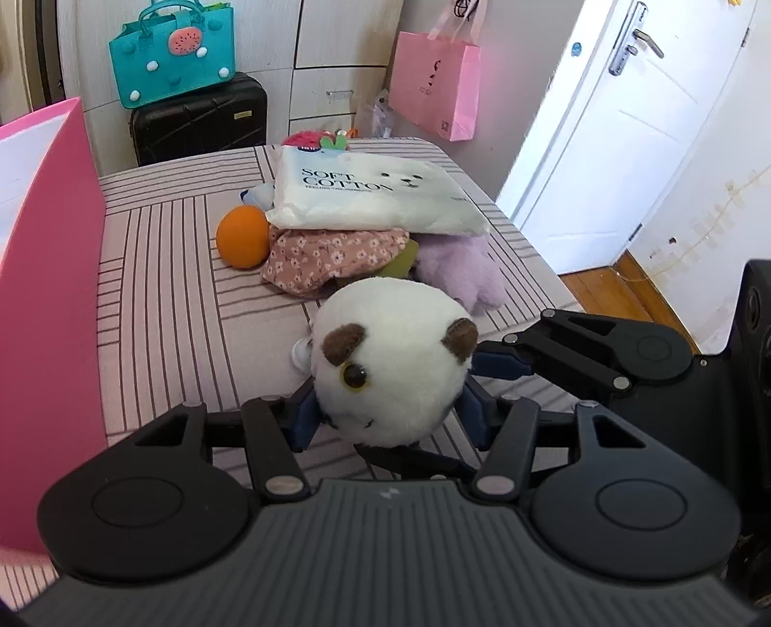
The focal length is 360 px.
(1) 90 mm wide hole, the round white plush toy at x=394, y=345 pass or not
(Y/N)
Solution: Y
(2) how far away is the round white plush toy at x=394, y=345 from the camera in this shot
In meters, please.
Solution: 0.120 m
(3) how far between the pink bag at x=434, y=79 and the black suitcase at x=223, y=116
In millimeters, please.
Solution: 540 mm
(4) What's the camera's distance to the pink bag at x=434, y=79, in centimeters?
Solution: 80.5 cm
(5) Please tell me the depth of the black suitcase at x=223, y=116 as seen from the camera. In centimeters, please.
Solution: 71.9 cm
